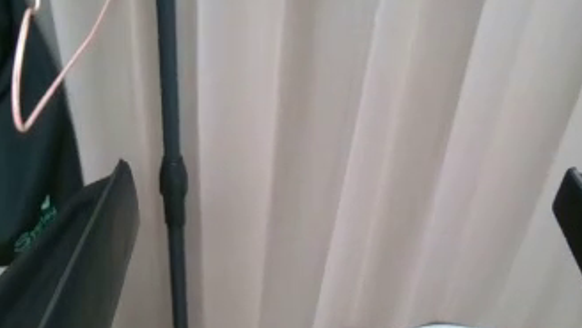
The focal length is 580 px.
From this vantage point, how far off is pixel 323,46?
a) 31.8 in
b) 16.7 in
a
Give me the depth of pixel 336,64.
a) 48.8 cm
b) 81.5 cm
b
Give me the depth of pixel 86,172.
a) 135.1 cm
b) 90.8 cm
b
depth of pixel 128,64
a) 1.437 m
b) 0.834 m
b
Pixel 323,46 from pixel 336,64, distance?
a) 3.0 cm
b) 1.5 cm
a
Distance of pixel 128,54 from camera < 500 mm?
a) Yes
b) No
b
